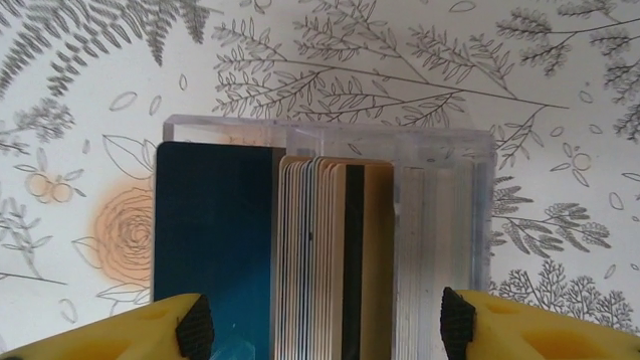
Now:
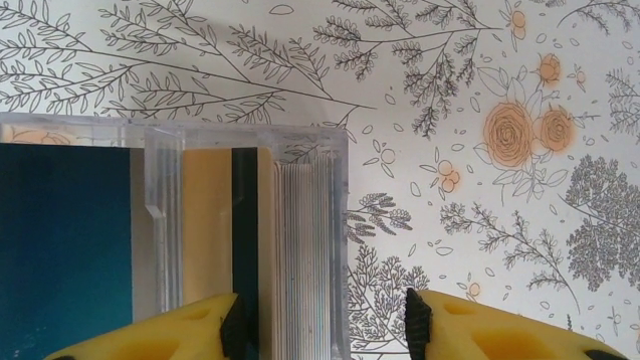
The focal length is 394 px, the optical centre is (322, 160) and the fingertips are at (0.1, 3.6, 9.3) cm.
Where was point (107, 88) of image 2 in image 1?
[298, 94]
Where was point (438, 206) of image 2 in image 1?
out of view
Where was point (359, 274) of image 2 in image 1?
[542, 291]
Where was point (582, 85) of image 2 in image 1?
out of view
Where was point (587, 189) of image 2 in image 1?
out of view
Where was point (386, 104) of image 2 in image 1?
[581, 102]
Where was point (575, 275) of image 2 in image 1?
out of view
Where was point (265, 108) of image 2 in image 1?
[444, 109]
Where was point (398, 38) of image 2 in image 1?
[598, 26]
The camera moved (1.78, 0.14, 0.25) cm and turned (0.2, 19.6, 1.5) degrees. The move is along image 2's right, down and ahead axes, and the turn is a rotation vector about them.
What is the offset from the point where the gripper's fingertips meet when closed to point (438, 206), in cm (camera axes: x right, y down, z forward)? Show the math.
Same point in image 1: out of view, so can't triangulate
Depth by eye ≈ 21.4 cm
Right of the camera = (x - centre x) · depth / focal length = (438 - 322) · 21.4 / 394 = 6.3 cm
Down from the camera = (y - centre y) · depth / focal length = (206 - 160) · 21.4 / 394 = 2.5 cm
From the fingertips = (right, down, depth) - fingertips = (6.3, 2.5, 21.4) - (0.1, 3.6, 9.3) = (6.2, -1.1, 12.1) cm
Would the fingertips close on that exact spot? no
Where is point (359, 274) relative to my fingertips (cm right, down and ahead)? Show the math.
Same point in image 1: (542, 291)
Lens distortion: small, but the point shifts too little to triangulate reliably
Depth by eye ≈ 19.5 cm
Right of the camera = (x - centre x) · depth / focal length = (359 - 322) · 19.5 / 394 = 1.8 cm
Down from the camera = (y - centre y) · depth / focal length = (274 - 160) · 19.5 / 394 = 5.6 cm
From the fingertips = (right, down, depth) - fingertips = (1.8, 5.6, 19.5) - (0.1, 3.6, 9.3) = (1.7, 2.0, 10.2) cm
Would the fingertips close on that exact spot? no
